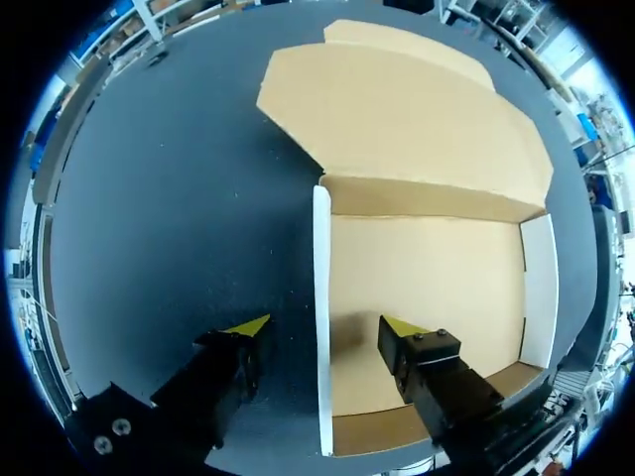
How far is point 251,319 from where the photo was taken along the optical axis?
12.0 centimetres

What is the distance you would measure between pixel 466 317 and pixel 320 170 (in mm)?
151

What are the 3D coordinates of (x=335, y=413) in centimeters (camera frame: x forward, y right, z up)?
(11.5, 0.7, -12.2)

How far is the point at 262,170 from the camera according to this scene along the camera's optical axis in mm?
132

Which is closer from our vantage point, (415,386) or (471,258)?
(415,386)

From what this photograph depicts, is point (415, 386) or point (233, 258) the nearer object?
point (415, 386)

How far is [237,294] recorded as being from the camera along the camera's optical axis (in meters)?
0.12

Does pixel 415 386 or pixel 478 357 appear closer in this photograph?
pixel 415 386

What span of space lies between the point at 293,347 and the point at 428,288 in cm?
9.6

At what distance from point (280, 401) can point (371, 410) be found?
6.7cm

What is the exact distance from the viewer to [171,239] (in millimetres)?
124

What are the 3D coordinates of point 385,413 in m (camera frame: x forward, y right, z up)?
(0.114, 0.044, -0.126)

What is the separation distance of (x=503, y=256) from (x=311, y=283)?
0.16 meters

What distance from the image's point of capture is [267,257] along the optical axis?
0.12 m

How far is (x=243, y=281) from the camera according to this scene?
12.3cm

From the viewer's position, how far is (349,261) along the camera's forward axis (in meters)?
0.13

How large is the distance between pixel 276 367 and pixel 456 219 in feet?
0.54

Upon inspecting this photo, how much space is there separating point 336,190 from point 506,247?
157mm

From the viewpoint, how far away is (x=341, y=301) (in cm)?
12.3

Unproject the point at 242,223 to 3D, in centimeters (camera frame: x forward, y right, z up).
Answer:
(12.7, -5.4, 1.4)

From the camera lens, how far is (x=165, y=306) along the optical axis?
0.385 ft
